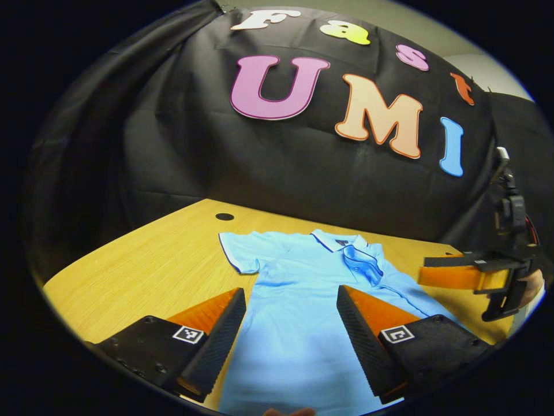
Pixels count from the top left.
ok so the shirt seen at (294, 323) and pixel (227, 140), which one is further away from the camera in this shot Pixel (227, 140).
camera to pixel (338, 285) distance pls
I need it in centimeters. 26.8 cm.
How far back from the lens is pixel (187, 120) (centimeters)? 51.9 cm.
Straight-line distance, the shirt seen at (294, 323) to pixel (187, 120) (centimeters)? 69.0 cm.
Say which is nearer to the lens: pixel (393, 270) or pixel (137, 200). Pixel (393, 270).
